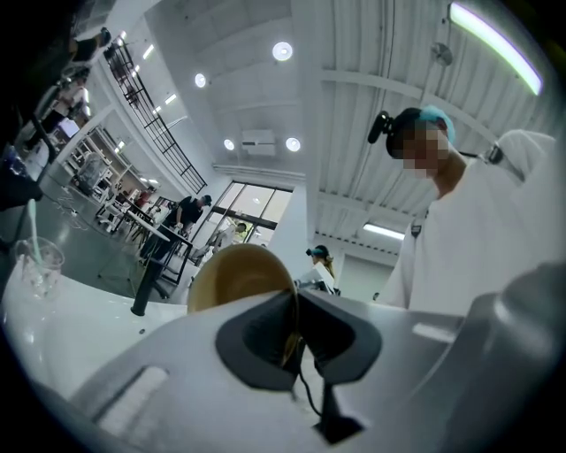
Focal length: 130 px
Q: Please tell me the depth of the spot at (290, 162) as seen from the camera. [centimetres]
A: Maybe 556.2 centimetres.
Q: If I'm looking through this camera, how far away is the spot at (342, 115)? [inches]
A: 53.4 inches, roughly.
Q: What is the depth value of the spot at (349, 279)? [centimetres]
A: Maybe 360.5 centimetres.
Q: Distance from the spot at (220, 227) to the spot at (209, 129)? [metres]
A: Best guess: 4.591 metres.
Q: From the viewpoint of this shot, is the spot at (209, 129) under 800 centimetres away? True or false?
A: true
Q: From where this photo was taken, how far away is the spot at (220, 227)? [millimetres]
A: Roughly 5286 millimetres.
